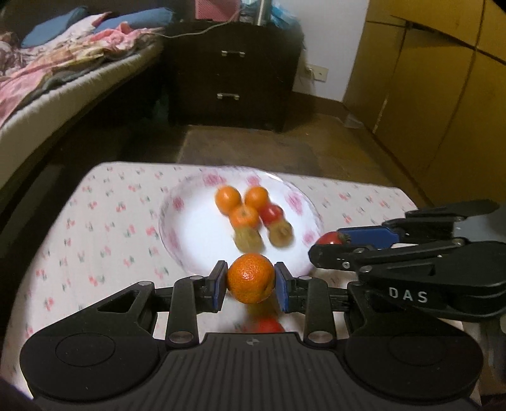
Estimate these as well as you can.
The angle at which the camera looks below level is 41°.
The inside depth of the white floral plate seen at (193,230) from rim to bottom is 3 centimetres.
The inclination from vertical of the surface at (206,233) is 87°.
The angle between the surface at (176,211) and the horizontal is 43°.
